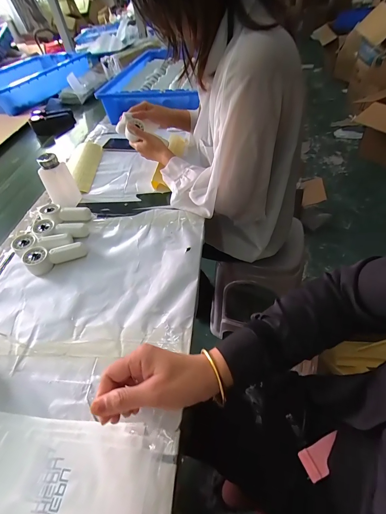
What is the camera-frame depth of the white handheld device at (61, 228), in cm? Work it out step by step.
Edges: (31, 226), (89, 230)
Physical span across the line of sight ≈ 12.1 cm
Span in pixels = √((89 − 31)² + (230 − 226)²) = 58 px
Focal length ≈ 270 px
Distance from the camera = focal length × physical span ÷ span in pixels = 270 × 12.1 ÷ 58 = 56.3 cm
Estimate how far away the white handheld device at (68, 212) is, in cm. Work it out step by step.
Edges: (38, 211), (92, 217)
Physical span across the line of sight ≈ 12.3 cm
Span in pixels = √((92 − 38)² + (217 − 211)²) = 54 px
Distance from the camera = focal length × physical span ÷ span in pixels = 270 × 12.3 ÷ 54 = 61.5 cm
